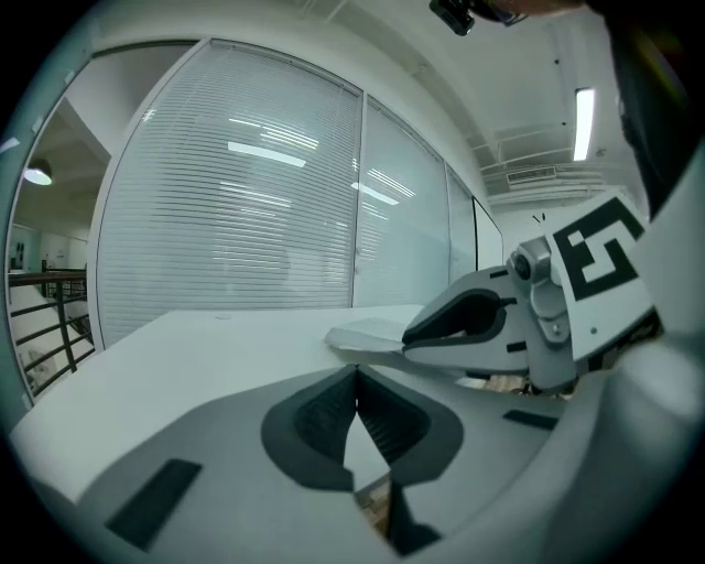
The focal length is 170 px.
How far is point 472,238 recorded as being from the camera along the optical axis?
1.883 m

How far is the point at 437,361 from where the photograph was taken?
115 mm

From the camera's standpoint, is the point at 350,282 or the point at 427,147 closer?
the point at 350,282

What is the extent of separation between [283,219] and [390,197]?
2.246 ft

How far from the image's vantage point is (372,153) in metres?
0.880

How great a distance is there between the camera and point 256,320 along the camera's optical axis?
454 millimetres

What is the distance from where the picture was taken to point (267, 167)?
1.865 ft

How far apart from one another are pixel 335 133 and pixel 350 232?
23.03 inches

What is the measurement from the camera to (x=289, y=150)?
2.006 ft

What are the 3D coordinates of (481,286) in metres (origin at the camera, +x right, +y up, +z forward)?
(0.114, -0.005, 0.126)

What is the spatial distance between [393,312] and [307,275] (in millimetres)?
430

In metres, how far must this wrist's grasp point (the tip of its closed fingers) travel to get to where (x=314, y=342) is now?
0.276

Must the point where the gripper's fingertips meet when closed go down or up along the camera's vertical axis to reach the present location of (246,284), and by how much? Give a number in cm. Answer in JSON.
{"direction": "up", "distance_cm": 4.2}

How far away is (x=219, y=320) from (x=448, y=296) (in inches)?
21.79

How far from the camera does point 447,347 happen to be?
0.373ft

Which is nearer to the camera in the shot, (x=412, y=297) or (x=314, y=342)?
(x=314, y=342)

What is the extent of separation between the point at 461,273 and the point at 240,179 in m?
2.004

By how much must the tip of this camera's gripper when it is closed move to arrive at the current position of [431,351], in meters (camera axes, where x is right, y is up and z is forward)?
(0.056, -0.004, 0.013)

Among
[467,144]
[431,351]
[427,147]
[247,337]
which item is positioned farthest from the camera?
[467,144]

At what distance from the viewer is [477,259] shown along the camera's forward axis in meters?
1.011

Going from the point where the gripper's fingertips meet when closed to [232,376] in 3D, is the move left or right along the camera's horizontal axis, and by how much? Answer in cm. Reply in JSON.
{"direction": "left", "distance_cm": 18.6}

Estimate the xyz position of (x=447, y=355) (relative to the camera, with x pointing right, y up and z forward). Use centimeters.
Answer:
(7.3, -5.7, 11.1)

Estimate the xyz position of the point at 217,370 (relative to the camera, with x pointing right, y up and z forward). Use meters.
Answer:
(-0.209, -0.137, 0.195)

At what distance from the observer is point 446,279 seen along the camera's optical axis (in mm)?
1445

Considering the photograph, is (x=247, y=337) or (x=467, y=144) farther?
(x=467, y=144)

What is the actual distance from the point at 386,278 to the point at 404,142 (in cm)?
112.9

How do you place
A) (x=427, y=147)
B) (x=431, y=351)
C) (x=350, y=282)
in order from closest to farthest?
(x=431, y=351)
(x=350, y=282)
(x=427, y=147)
